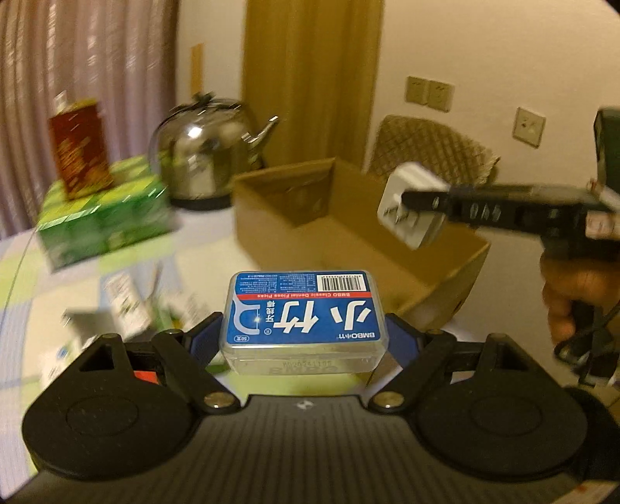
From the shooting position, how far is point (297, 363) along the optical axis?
13.3 cm

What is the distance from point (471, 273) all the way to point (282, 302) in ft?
0.92

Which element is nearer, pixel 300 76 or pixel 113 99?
pixel 300 76

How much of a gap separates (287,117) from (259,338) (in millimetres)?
777

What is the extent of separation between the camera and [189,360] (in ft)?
0.25

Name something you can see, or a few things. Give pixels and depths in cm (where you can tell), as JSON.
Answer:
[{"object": "cardboard box", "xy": [457, 268]}, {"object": "desk", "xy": [23, 268]}, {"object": "blue floss-pick box", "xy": [304, 314], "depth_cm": 13.8}]

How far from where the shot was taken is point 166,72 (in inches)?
44.06

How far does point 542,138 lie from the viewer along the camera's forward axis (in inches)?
20.41

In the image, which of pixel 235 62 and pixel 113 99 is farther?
pixel 113 99

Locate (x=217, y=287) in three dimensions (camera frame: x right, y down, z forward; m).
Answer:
(-0.131, 0.060, 0.418)

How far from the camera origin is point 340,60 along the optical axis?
771mm

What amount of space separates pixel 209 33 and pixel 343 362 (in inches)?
40.87

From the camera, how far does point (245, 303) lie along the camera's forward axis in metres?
0.14

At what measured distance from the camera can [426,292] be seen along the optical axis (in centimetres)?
24.3

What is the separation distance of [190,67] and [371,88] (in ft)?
2.39

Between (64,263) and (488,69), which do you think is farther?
(488,69)

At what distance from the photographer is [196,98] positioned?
53.9cm

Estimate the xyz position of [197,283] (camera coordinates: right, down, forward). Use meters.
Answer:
(-0.165, 0.055, 0.420)
